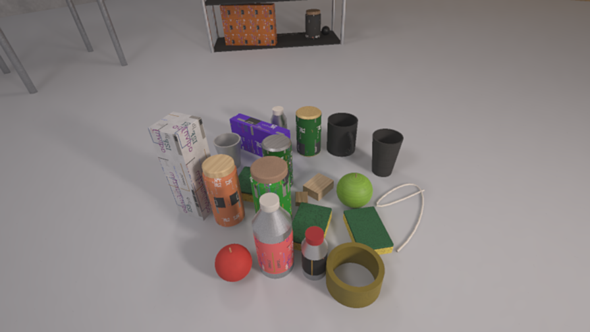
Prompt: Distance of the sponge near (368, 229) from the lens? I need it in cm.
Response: 58.9 cm

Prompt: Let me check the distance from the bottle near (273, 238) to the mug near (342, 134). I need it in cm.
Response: 39.1 cm

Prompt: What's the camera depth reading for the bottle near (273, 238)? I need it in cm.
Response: 47.3 cm

